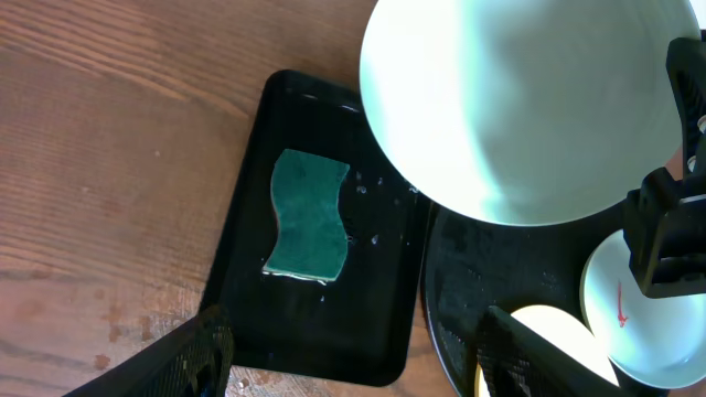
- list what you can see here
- A wooden table, a black rectangular tray, a wavy green sponge-like piece, white dishes, a round black tray and black gripper parts.
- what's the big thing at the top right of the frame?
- It's a white plate, partly cut off by the top edge of the image.
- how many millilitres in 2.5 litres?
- 2500 ml
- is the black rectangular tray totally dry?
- No, there are a few water droplets on it.
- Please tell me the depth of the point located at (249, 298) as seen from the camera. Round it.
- The depth is 13 in.
